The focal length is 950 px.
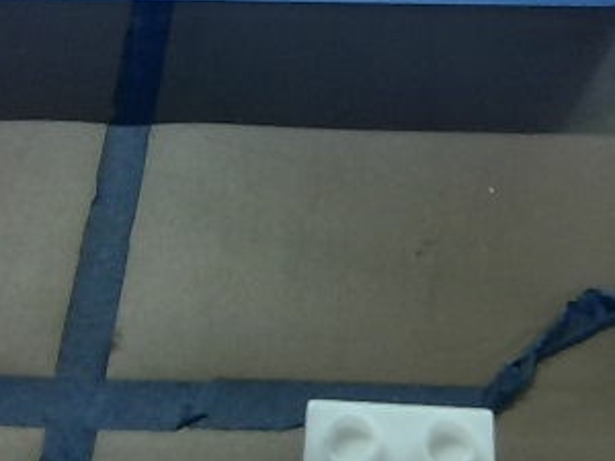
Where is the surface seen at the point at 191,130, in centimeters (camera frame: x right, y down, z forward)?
(-2.6, -2.3, 21.8)

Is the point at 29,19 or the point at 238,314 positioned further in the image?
the point at 29,19

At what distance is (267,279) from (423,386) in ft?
0.13

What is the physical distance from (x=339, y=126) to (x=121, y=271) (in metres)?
0.06

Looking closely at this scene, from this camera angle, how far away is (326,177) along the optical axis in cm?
21.1

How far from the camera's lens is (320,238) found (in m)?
0.20

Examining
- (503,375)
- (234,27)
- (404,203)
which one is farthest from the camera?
(234,27)

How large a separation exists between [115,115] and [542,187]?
0.10 m

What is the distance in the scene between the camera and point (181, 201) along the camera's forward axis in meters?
0.21

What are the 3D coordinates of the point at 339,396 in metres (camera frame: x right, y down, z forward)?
(0.006, 0.032, 0.186)

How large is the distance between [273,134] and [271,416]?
66 millimetres

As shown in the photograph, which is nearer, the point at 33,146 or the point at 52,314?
the point at 52,314

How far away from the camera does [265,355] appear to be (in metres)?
0.19

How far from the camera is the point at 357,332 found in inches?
7.58

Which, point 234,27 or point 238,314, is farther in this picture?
point 234,27

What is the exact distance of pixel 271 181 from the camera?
8.31 inches

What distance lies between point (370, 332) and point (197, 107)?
6.9 cm

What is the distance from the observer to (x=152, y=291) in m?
0.20

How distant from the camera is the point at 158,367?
191 millimetres

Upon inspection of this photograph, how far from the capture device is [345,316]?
0.638 ft

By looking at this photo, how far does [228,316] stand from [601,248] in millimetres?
79

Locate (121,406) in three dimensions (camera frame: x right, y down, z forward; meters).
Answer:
(-0.035, 0.034, 0.187)

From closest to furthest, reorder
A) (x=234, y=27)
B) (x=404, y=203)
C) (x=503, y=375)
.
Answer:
1. (x=503, y=375)
2. (x=404, y=203)
3. (x=234, y=27)
